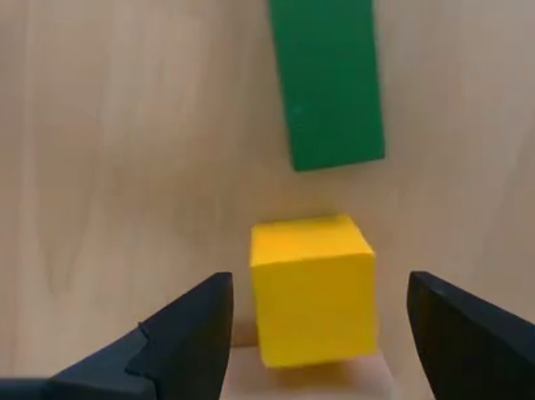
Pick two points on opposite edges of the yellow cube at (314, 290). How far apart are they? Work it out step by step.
Actual size ≈ 2.7 cm
Endpoints: (254, 297), (374, 285)
Size in the image = √((374 - 254)² + (297 - 285)²) = 121 px
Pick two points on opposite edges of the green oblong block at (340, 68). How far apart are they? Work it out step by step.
Actual size ≈ 2.3 cm
Endpoints: (278, 75), (377, 65)
Size in the image = √((377 - 278)² + (75 - 65)²) = 100 px
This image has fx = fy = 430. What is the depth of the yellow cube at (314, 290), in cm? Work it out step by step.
Depth = focal length × actual size / size in the image = 430 × 2.7 / 121 = 9.6 cm
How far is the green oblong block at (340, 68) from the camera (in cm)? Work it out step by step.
Depth = focal length × actual size / size in the image = 430 × 2.3 / 100 = 9.9 cm
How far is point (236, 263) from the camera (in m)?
0.121
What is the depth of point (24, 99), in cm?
10.4
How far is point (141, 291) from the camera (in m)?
0.119
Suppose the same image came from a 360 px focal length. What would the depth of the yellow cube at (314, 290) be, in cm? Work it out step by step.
Depth = focal length × actual size / size in the image = 360 × 2.7 / 121 = 8.0 cm
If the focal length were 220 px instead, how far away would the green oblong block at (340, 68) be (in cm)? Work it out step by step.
Depth = focal length × actual size / size in the image = 220 × 2.3 / 100 = 5.1 cm
